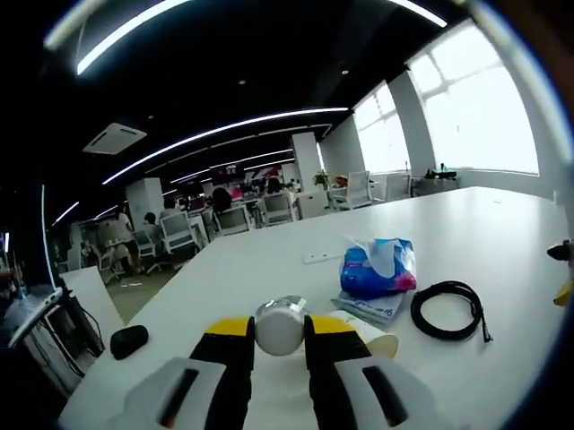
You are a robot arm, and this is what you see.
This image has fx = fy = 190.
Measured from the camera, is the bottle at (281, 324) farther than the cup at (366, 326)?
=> No.
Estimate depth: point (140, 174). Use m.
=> About 4.62 meters.
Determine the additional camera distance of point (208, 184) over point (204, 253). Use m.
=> About 2.83 meters.
